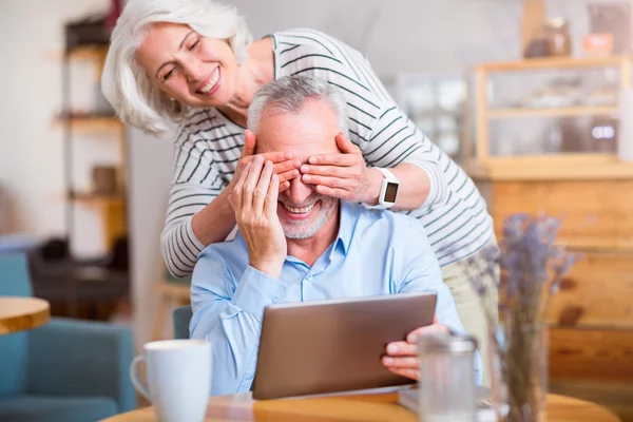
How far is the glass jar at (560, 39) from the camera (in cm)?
350.8
